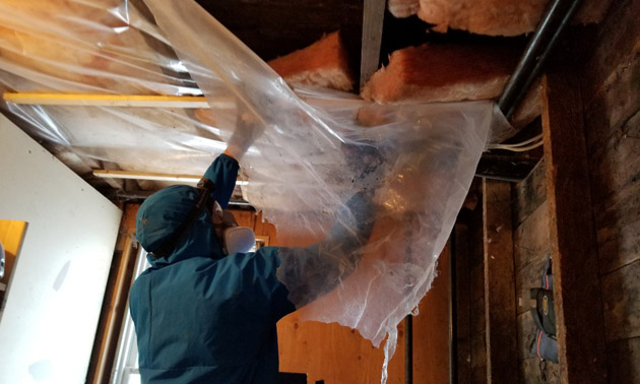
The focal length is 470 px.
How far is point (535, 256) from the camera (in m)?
1.30
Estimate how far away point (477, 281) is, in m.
1.87
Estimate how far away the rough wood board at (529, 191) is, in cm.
133.3
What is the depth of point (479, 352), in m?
1.80
